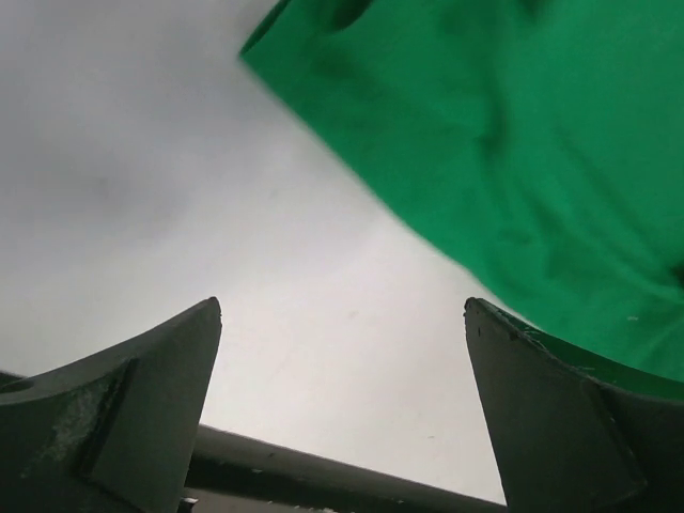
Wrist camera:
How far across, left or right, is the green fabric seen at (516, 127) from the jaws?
9.6 centimeters to the right
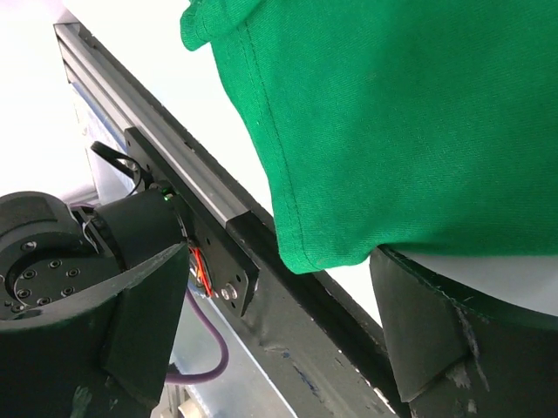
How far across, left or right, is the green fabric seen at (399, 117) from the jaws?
4.1 centimeters to the right
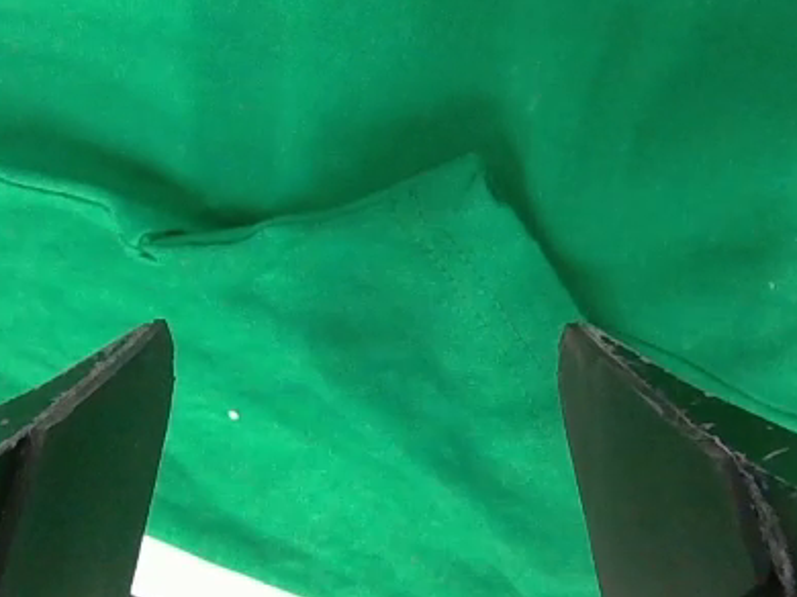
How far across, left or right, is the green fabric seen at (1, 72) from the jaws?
10.8 centimeters to the left
